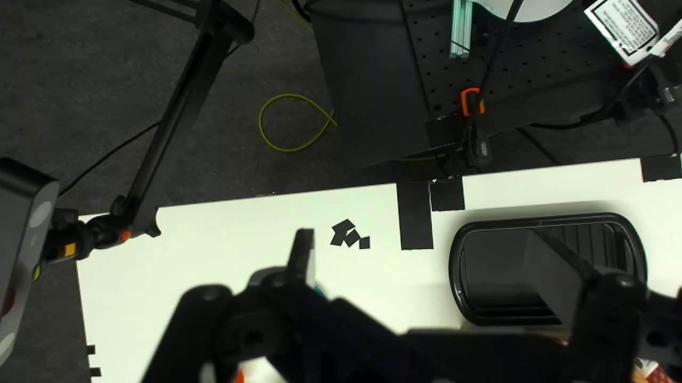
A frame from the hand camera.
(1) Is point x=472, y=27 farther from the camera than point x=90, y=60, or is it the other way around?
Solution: Point x=90, y=60
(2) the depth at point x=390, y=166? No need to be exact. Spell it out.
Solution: One thousand five hundred thirty-four millimetres
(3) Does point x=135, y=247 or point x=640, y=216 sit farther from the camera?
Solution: Point x=135, y=247
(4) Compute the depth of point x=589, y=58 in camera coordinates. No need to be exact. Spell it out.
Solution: Five hundred fifty-five millimetres
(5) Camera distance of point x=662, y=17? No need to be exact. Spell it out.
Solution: Five hundred twenty-eight millimetres
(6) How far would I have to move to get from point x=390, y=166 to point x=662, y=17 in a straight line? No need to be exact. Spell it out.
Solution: One thousand forty-four millimetres
